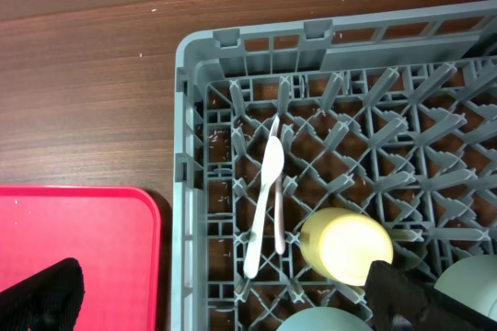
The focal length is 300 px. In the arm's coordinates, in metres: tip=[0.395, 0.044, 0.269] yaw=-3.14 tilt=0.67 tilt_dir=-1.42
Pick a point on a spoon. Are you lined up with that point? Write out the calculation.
Spoon: at (273, 161)
Going straight down, the gripper lands at: (250, 247)
Error right in the picture ≈ 0.026 m
Error up in the picture ≈ 0.091 m
Picture right, in the arm's axes = (cos(yaw), sin(yaw)) = (cos(-3.14), sin(-3.14)) = (-1.000, -0.002)
Picture up, in the arm's axes = (-sin(yaw), cos(yaw)) = (0.002, -1.000)
Move = error right × picture right + error up × picture up = 0.026 × (-1.000, -0.002) + 0.091 × (0.002, -1.000) = (-0.026, -0.091) m
Target = tip + move = (0.395, 0.044) + (-0.026, -0.091) = (0.369, -0.047) m
Distance to move = √((-0.026)² + (-0.091)²) = 0.095 m
Lined up (within 0.02 m)? 0.095 ≥ 0.02, so no
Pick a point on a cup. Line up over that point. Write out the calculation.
Cup: at (344, 239)
Going straight down, the gripper lands at: (250, 247)
Error right in the picture ≈ 0.078 m
Error up in the picture ≈ 0.010 m
Picture right, in the arm's axes = (cos(yaw), sin(yaw)) = (cos(-3.14), sin(-3.14)) = (-1.000, -0.002)
Picture up, in the arm's axes = (-sin(yaw), cos(yaw)) = (0.002, -1.000)
Move = error right × picture right + error up × picture up = 0.078 × (-1.000, -0.002) + 0.010 × (0.002, -1.000) = (-0.078, -0.010) m
Target = tip + move = (0.395, 0.044) + (-0.078, -0.010) = (0.317, 0.034) m
Distance to move = √((-0.078)² + (-0.010)²) = 0.079 m
Already lined up (within 0.02 m)? 0.079 ≥ 0.02, so no
